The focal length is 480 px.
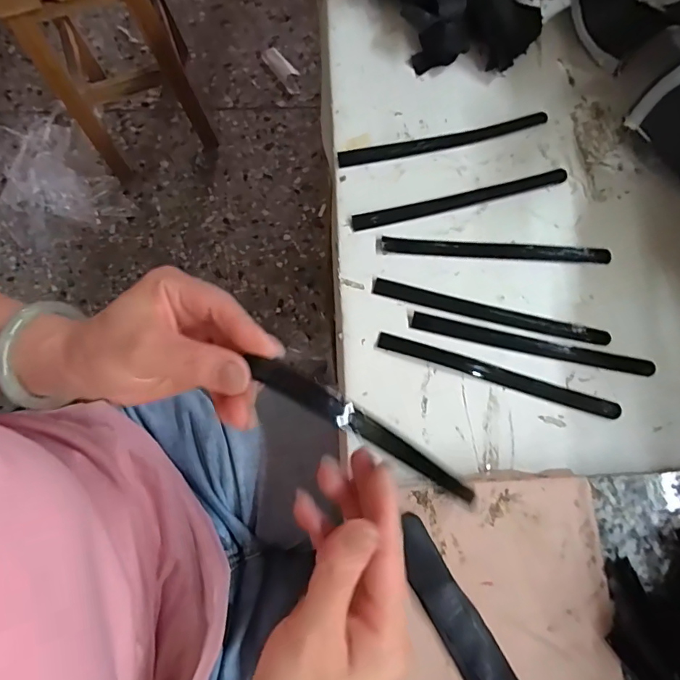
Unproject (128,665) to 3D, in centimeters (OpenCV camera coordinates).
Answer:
(-12.1, 18.6, 27.3)

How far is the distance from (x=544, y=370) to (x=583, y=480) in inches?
3.21

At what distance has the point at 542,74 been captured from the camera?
0.419 metres

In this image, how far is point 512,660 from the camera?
28.2 centimetres

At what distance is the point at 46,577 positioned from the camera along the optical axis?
0.733 feet

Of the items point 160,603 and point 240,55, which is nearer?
point 160,603

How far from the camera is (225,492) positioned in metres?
0.412

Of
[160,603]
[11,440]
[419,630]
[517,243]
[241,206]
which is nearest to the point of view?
[11,440]

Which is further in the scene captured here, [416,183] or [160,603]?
[416,183]

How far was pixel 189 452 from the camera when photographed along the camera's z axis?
416 mm

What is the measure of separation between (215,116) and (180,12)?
33.4cm

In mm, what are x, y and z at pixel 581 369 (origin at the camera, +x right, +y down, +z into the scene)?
(179, 22, 354)

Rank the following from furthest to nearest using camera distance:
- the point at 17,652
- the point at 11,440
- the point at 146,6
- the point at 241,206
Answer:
1. the point at 241,206
2. the point at 146,6
3. the point at 11,440
4. the point at 17,652

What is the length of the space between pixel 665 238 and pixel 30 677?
1.592 ft

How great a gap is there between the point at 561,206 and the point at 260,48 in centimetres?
118.4

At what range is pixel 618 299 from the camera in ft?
1.205

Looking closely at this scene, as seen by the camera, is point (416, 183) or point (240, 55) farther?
point (240, 55)

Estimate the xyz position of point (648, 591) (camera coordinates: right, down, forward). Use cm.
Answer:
(18.8, 15.4, 29.1)

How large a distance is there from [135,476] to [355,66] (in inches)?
15.32

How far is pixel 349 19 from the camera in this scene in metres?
0.438

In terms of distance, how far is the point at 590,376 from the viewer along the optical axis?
1.157 ft

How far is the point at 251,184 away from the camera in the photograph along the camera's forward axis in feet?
3.925

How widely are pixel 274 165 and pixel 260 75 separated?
295mm
